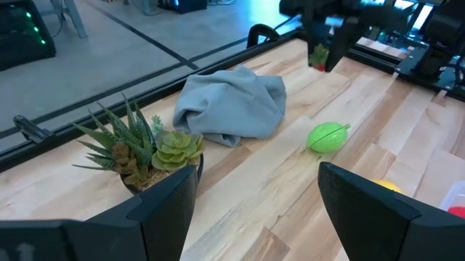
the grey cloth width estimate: 20.2 centimetres
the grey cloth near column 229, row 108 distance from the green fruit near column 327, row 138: 16.5 centimetres
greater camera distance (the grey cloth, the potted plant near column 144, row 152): the grey cloth
